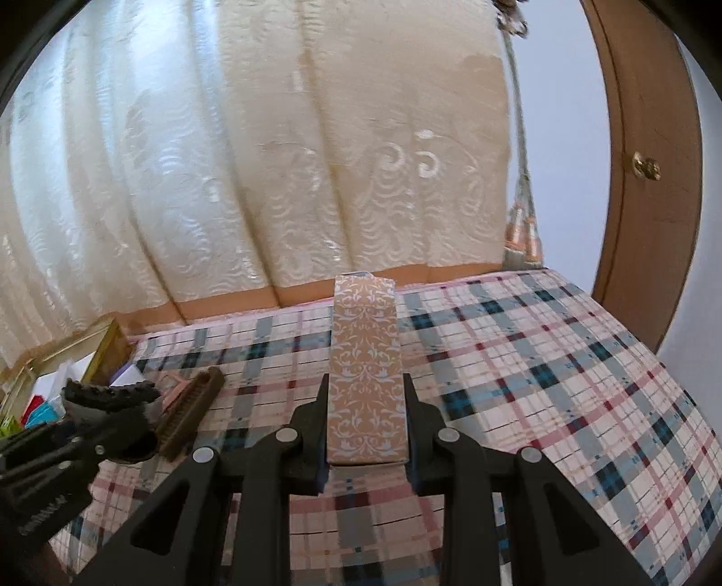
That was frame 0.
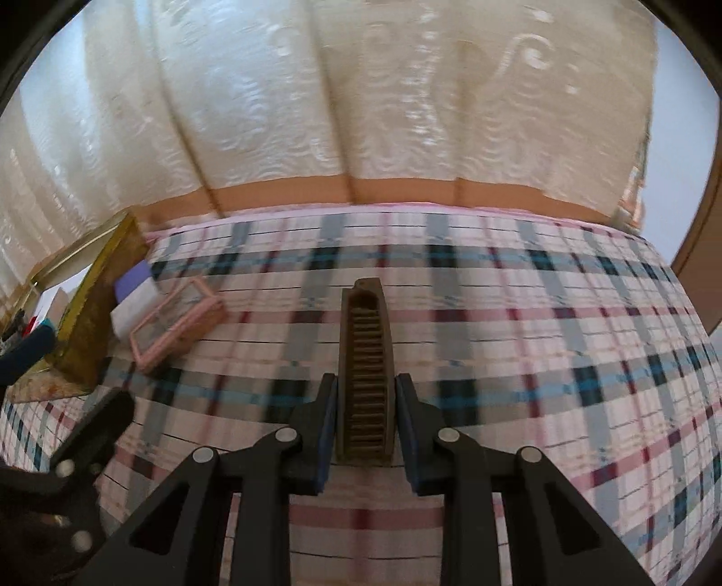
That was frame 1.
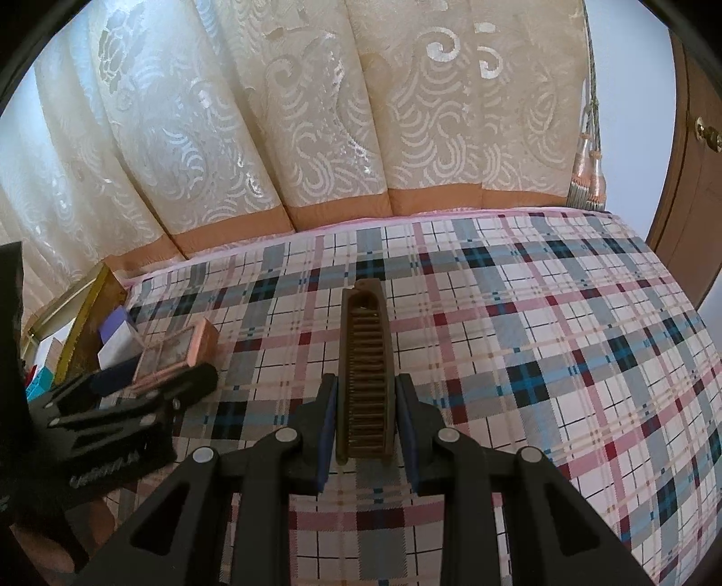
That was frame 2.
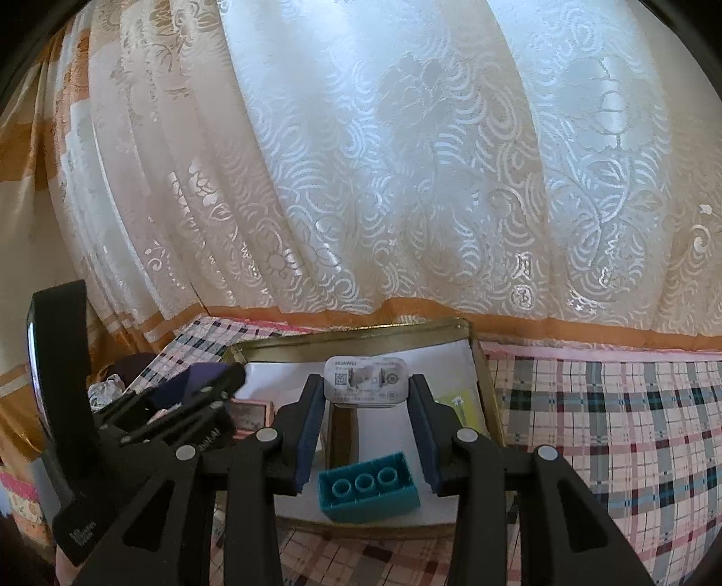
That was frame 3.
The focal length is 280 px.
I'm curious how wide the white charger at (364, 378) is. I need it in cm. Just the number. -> 2.2
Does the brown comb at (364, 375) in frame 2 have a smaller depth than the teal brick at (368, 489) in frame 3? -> Yep
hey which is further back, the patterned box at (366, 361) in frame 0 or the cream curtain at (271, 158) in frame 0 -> cream curtain
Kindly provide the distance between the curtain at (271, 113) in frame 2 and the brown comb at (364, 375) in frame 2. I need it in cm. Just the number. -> 20.9
